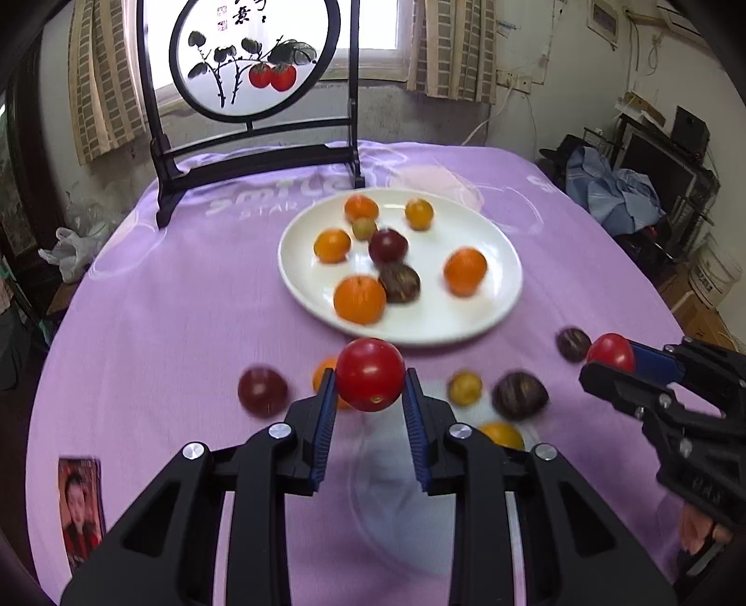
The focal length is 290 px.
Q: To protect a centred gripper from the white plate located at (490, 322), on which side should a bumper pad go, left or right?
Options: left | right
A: right
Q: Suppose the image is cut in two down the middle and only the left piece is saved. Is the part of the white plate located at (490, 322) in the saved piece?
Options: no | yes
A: no
